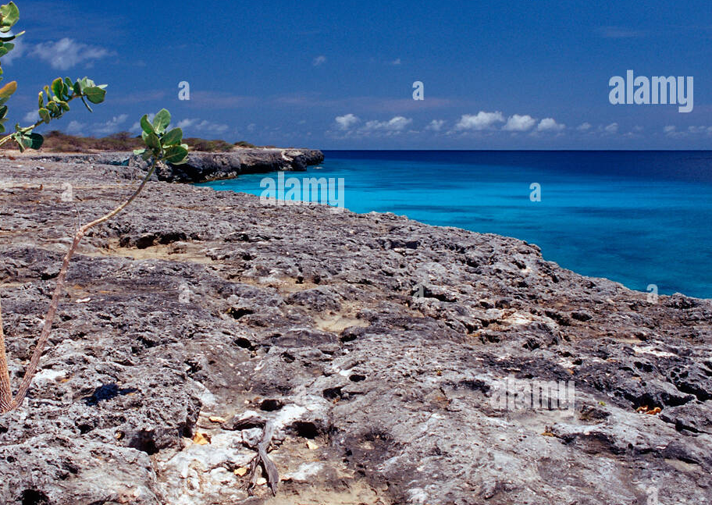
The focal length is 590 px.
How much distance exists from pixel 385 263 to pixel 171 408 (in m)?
4.73

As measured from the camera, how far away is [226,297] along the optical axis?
598cm

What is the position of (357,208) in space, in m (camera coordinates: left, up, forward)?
(-0.07, 2.43, 31.96)

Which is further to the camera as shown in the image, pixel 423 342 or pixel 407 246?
pixel 407 246

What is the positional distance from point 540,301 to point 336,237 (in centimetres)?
341

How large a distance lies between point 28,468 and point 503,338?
13.8 feet

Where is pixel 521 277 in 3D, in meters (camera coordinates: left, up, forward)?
(-2.21, -0.33, 8.19)

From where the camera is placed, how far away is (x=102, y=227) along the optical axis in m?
8.57

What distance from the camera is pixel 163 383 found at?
148 inches

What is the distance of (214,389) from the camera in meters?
4.13

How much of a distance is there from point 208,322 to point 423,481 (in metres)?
2.60

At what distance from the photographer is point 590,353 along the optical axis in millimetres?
5118

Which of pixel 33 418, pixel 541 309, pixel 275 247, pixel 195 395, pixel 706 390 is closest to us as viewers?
pixel 33 418

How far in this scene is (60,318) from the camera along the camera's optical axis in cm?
472

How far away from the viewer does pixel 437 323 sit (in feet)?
18.8

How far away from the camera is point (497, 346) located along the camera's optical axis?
5.27 m

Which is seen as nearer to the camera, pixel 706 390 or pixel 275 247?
pixel 706 390

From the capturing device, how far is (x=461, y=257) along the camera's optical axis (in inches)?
355

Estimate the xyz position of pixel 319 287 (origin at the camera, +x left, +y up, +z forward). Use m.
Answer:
(0.41, -0.38, 6.45)

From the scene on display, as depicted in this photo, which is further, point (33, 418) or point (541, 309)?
point (541, 309)

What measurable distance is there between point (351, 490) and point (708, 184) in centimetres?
6003

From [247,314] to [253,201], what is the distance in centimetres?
985

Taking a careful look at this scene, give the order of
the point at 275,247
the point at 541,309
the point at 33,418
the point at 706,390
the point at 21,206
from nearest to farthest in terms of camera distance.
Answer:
the point at 33,418, the point at 706,390, the point at 541,309, the point at 275,247, the point at 21,206
